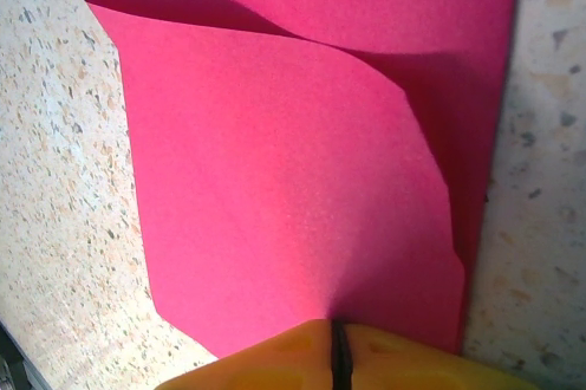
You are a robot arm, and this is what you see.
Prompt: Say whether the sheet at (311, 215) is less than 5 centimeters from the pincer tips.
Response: Yes.

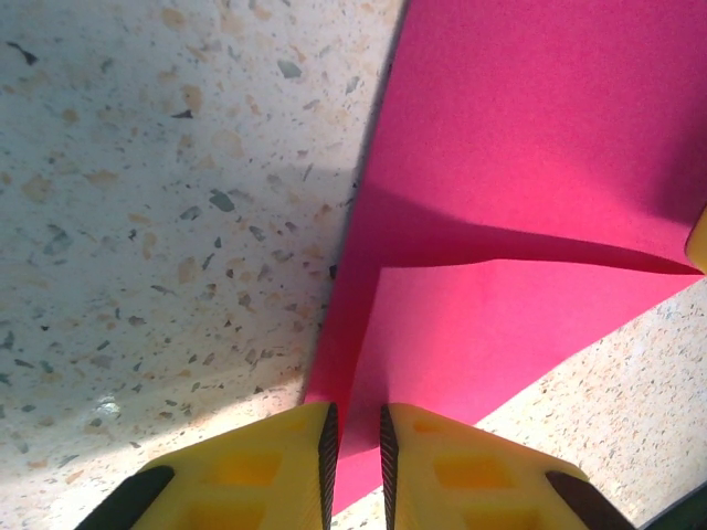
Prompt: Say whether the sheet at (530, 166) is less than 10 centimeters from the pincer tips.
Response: Yes.

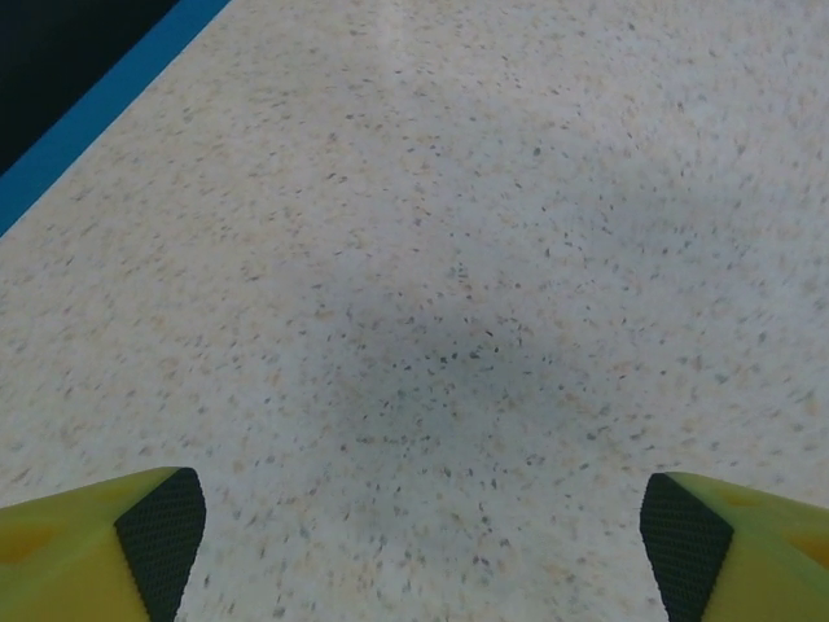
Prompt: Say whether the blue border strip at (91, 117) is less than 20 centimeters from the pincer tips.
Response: No.

